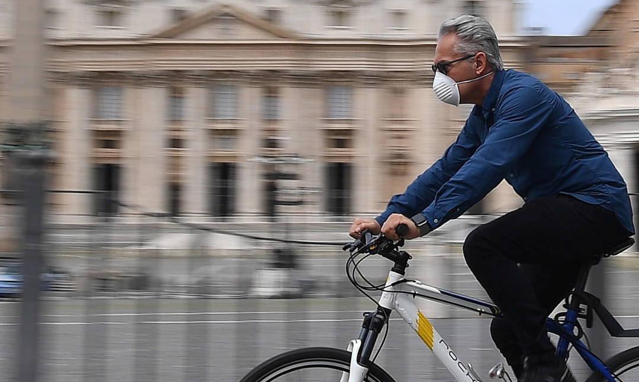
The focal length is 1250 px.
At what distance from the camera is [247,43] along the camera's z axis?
7757 cm

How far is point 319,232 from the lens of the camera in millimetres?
7099

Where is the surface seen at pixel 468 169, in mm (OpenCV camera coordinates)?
(444, -65, 3780)

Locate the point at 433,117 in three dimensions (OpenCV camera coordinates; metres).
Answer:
(7.12, -4.61, 78.73)

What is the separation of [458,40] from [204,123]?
75520 mm

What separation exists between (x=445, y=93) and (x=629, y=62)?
60.8m

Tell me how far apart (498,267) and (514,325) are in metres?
0.19

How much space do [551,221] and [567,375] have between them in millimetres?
476

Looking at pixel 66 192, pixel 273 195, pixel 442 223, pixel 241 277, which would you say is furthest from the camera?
pixel 273 195

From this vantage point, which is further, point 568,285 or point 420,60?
point 420,60

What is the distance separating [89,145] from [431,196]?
251 feet

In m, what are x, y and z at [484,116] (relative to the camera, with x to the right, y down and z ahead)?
(0.53, -0.24, 4.04)

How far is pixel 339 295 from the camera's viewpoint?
6.92m

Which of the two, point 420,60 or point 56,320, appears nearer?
point 56,320

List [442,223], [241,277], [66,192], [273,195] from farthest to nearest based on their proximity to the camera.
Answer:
[273,195] → [241,277] → [66,192] → [442,223]

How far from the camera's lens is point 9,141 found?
5751 millimetres

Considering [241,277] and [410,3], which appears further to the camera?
[410,3]

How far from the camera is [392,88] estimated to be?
261ft

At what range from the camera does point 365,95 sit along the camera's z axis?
3142 inches

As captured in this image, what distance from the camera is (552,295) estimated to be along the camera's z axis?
4023mm

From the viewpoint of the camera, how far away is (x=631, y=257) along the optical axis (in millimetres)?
5778

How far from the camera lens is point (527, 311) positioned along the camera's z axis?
384 cm

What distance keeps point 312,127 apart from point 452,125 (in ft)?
28.8
